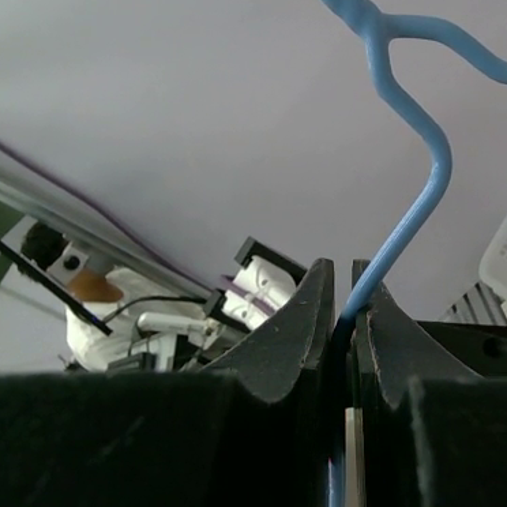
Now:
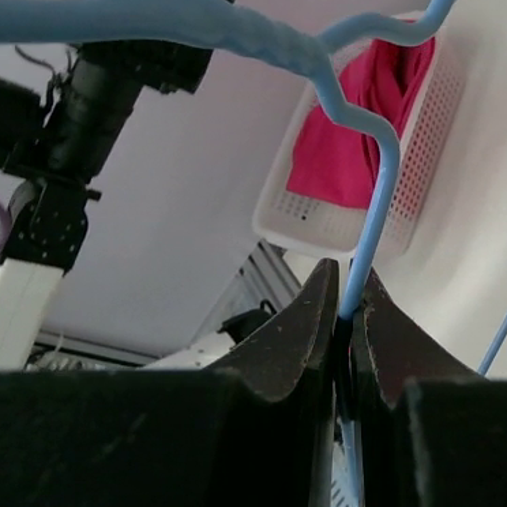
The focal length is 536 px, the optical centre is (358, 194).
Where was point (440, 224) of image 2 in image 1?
out of view
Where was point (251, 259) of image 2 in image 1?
[466, 298]
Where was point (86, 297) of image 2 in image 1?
hidden
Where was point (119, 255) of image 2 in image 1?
hidden
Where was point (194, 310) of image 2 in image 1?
hidden
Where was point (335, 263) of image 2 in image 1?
on the gripper
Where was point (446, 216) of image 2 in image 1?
out of view
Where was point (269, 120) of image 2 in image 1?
out of view
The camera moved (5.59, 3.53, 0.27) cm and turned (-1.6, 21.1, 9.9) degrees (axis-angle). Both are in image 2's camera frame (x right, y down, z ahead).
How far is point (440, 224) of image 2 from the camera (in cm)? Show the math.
Match in image 1: out of view, so can't triangulate
Depth by eye ≈ 68.0 cm
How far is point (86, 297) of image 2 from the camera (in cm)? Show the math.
Match in image 1: hidden, so can't triangulate
Depth by eye ≈ 85.5 cm
